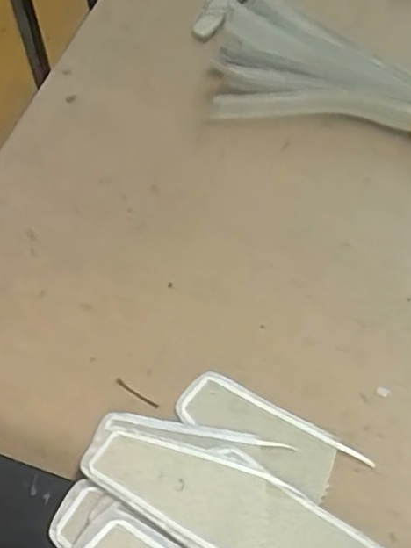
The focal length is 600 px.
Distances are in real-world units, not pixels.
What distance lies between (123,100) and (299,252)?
177mm

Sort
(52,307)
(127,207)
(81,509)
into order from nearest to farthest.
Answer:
(81,509), (52,307), (127,207)

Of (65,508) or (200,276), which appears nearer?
(65,508)

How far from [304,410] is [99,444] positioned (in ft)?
0.34

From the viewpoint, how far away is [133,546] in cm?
23.7

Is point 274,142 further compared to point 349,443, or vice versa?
point 274,142

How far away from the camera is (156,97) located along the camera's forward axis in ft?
1.47

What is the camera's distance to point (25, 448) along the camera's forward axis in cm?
28.9

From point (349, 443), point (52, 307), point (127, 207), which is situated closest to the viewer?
point (349, 443)

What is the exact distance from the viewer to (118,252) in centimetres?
36.5

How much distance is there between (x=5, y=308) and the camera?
1.126 feet

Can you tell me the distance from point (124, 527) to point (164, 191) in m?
0.21

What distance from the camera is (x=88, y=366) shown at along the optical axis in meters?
0.32

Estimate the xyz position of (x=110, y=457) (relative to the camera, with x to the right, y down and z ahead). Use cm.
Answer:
(-4.4, 8.4, 26.6)

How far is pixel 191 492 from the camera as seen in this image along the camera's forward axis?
0.840 ft

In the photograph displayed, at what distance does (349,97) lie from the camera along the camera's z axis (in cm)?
40.3

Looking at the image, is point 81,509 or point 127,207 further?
point 127,207

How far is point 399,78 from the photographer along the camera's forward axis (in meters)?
0.40

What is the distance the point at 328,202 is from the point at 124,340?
0.16 metres

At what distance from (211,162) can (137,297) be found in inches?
4.39

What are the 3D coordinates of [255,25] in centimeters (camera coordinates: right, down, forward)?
(3.3, -16.2, 42.2)

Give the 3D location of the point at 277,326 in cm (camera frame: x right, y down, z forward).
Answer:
(4.0, 3.0, 33.3)

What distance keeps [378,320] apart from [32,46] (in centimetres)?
99.6
